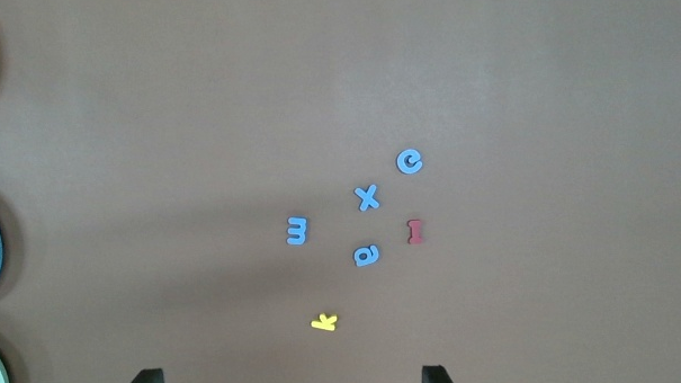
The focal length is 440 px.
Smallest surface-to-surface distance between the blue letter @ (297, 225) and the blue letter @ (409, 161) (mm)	141 millimetres
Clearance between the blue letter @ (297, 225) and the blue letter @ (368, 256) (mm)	69 millimetres
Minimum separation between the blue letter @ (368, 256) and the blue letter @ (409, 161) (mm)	105 millimetres
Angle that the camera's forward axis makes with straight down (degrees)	5°
